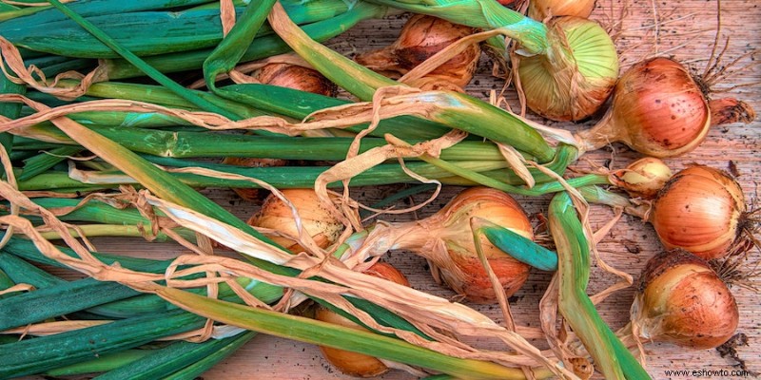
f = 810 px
Q1. What's the span of the large onion bulb at (421, 49) along its longest direction?
A1. 8.3 cm.

Q2. What is the distance between the camera and the large onion bulb at (421, 49)?
A2. 54.7 cm.

